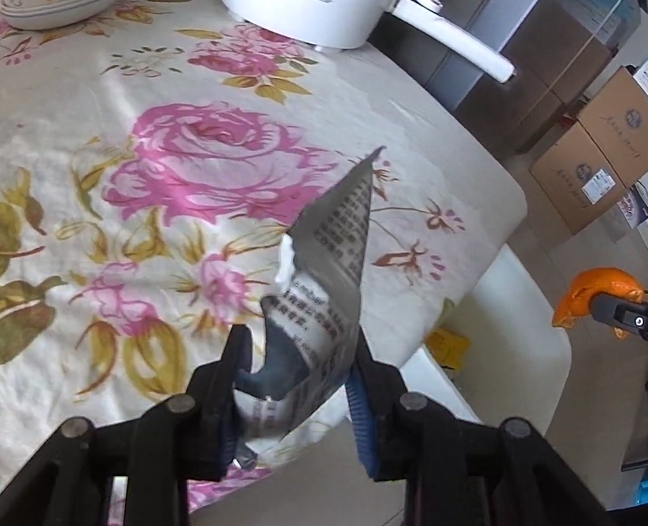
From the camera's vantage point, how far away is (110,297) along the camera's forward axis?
17.1 cm

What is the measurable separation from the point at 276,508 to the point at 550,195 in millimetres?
1359

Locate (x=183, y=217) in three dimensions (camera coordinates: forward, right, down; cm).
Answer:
(21.3, -8.9, -2.9)

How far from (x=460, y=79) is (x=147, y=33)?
48.0cm

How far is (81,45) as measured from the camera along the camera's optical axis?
24.6 cm

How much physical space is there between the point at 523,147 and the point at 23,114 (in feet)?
4.401

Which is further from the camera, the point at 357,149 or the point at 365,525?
the point at 365,525

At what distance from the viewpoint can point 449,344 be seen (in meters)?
0.518

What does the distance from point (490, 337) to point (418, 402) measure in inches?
18.72

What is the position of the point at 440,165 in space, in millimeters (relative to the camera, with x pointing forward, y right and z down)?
(354, 125, -102)

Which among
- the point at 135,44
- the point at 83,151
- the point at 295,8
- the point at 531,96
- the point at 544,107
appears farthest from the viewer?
the point at 544,107

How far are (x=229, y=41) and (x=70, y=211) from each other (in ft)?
0.884

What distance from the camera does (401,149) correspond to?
33.9 cm

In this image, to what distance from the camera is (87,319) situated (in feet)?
0.524

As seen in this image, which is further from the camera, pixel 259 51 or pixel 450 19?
pixel 450 19

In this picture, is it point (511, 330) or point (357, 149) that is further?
point (511, 330)

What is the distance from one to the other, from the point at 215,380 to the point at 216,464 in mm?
24

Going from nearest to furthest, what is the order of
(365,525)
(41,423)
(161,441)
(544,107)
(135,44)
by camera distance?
1. (161,441)
2. (41,423)
3. (135,44)
4. (365,525)
5. (544,107)

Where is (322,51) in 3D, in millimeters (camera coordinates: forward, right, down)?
(392, 3, -266)

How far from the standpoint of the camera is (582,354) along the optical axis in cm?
85.1

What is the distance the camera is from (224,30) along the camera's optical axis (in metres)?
0.339

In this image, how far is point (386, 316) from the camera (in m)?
0.231

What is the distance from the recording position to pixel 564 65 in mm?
613
